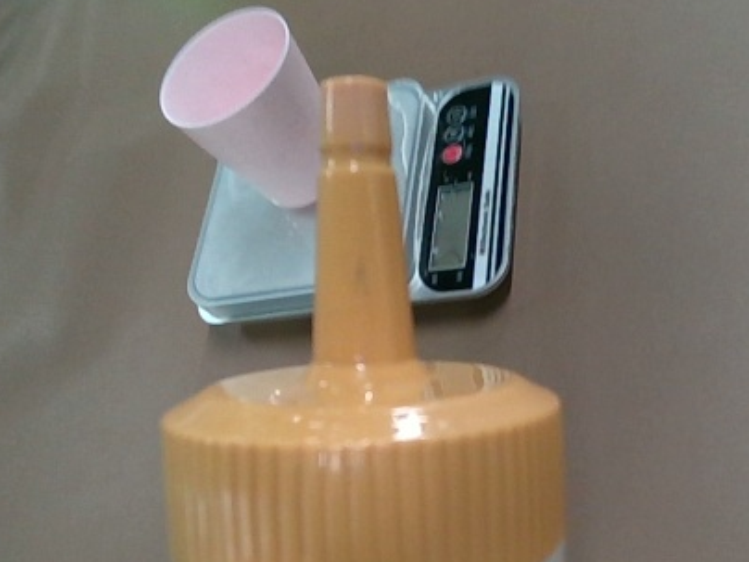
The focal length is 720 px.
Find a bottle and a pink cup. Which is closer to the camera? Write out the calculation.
Bottle: pixel (366, 498), depth ≈ 8.1 cm
Pink cup: pixel (241, 69), depth ≈ 37.3 cm
Depths: 8.1 < 37.3
Answer: bottle
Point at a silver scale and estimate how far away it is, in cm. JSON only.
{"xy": [457, 134], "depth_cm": 41.9}
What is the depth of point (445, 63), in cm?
47.5
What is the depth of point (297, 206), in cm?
41.7
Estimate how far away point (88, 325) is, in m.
0.509
